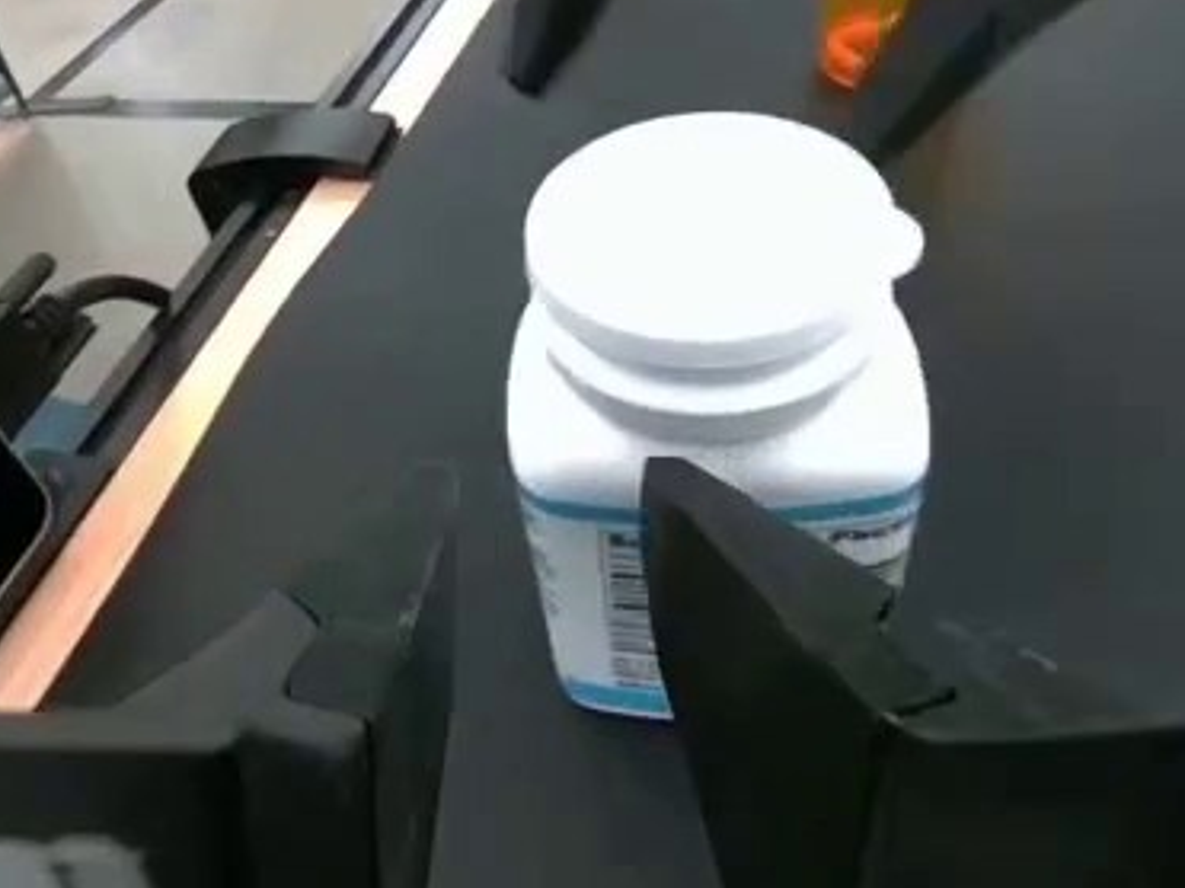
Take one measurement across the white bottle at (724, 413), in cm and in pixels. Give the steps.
Real size ≈ 4.6 cm
Edge pixels: (508, 421), (923, 406)
Size in the image = √((923 − 508)² + (421 − 406)²) = 415 px
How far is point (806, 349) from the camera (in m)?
0.10
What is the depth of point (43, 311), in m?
0.21
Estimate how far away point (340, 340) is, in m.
0.24
